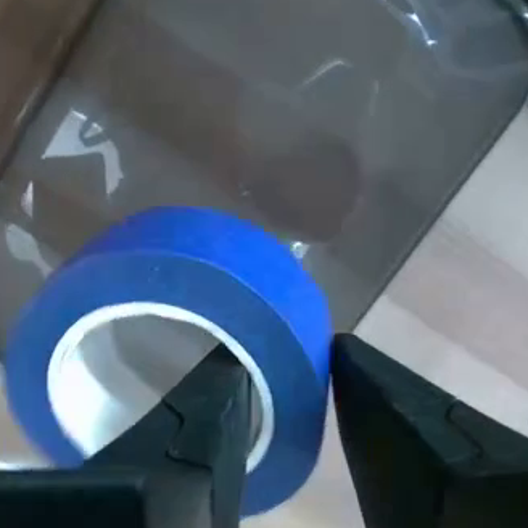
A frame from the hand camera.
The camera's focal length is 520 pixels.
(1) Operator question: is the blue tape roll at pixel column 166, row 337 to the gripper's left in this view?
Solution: Yes.
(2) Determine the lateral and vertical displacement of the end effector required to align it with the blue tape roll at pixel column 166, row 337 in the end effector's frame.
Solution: Left 3.6 cm, down 2.4 cm.
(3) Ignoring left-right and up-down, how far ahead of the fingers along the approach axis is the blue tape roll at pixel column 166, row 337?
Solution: 5.1 cm.
